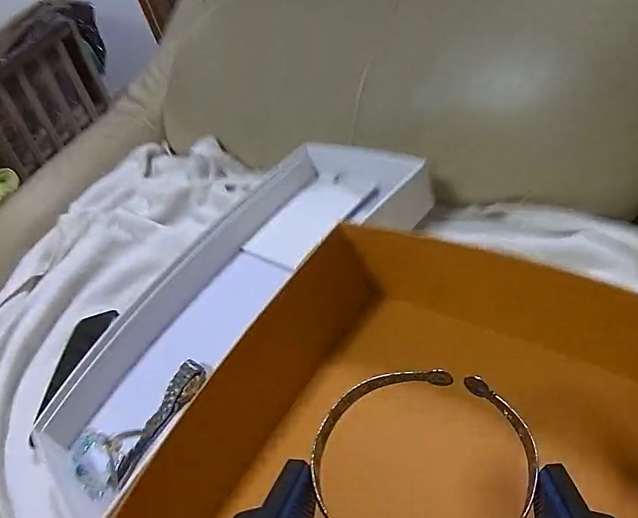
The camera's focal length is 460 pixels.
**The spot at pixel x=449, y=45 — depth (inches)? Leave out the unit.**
13.3

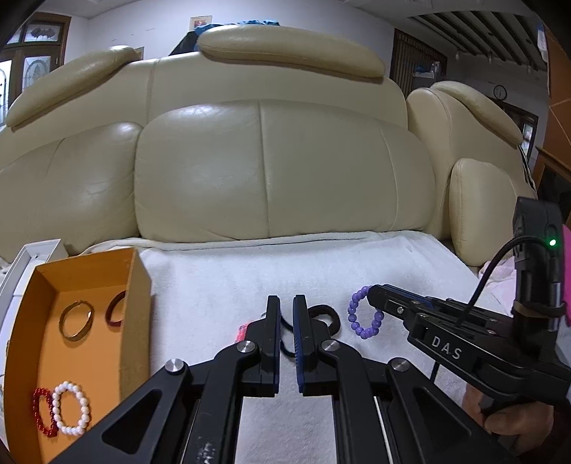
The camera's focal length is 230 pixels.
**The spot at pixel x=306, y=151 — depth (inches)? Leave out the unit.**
14.9

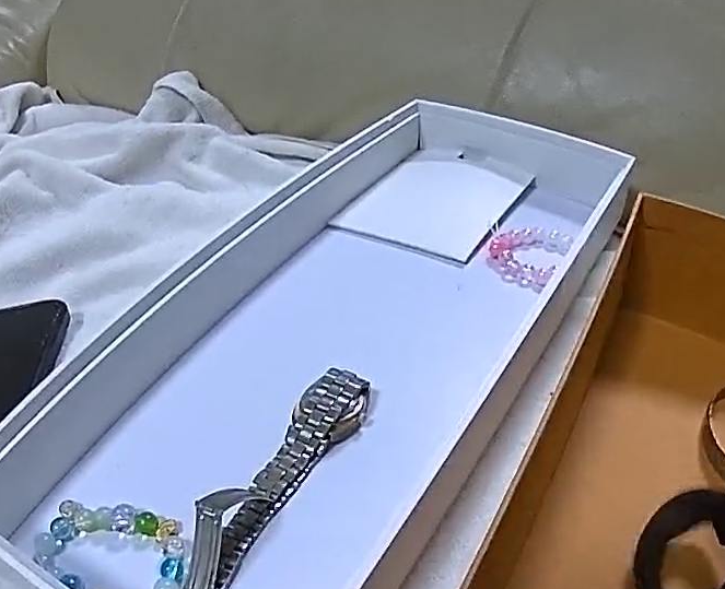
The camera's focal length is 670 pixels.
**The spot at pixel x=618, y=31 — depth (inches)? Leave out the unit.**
15.2

